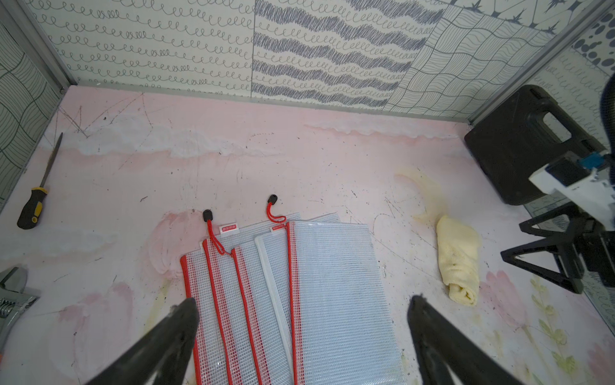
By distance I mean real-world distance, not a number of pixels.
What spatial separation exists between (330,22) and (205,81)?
31.0 centimetres

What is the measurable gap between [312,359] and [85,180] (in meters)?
0.458

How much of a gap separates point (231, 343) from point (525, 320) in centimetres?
55.4

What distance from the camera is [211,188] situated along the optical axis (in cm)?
41.0

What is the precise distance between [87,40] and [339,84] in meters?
0.538

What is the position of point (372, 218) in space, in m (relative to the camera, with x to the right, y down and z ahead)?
(0.147, 0.062, 0.460)

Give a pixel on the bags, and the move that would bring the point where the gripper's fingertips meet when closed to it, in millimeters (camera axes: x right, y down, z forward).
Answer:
[335,293], offset (54, 117, 269)

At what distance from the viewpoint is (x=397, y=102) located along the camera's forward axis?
66.3 centimetres

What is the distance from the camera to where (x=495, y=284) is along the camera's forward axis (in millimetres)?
451

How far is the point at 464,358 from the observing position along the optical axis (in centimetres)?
6.4

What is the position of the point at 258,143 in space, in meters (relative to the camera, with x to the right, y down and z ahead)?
(-0.103, -0.093, 0.489)

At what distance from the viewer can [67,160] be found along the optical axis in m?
0.373

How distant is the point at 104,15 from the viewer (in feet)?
1.270

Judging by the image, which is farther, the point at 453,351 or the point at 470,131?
the point at 470,131

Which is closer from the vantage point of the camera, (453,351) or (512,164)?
(453,351)

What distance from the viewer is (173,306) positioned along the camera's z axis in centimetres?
30.7

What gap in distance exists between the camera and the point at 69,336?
269mm

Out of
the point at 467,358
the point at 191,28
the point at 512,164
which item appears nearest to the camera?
the point at 467,358
